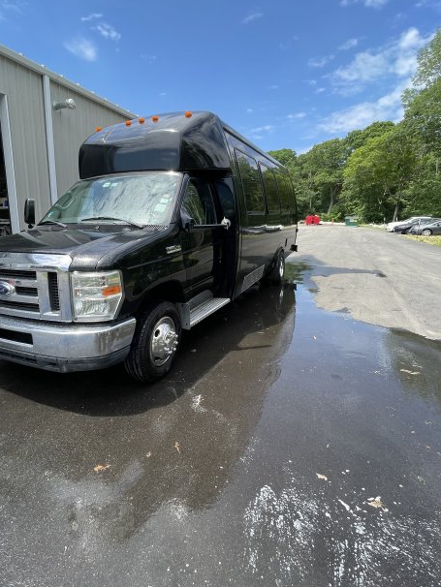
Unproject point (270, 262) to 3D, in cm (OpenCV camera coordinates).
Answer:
(102, -68, 710)

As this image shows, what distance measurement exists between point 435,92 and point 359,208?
26.3 metres

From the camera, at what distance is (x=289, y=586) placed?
174 cm

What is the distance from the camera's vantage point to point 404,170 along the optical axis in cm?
4950

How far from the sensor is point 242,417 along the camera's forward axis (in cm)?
303

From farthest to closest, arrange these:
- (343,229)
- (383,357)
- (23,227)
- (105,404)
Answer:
(343,229), (23,227), (383,357), (105,404)

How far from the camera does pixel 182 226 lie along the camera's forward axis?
3.51m

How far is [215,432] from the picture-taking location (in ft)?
9.19

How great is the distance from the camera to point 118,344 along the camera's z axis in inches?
110

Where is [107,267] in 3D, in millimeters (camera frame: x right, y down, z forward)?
(-888, -208, 2580)

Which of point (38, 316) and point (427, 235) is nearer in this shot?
point (38, 316)

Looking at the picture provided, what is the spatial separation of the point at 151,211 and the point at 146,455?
2.28m

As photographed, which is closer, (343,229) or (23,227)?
(23,227)

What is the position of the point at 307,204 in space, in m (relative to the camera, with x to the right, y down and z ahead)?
(19.82, -20.69, 78.09)

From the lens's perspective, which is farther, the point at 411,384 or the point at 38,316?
the point at 411,384

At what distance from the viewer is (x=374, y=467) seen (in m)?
2.52

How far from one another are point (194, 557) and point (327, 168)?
274 feet

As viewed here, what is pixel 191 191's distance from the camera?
392 centimetres

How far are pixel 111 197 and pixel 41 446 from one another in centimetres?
259

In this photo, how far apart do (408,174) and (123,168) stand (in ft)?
183

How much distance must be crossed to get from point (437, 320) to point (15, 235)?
6.34m

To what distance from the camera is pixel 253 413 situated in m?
3.09

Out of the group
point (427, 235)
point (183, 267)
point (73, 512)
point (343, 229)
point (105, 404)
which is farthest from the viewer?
point (343, 229)
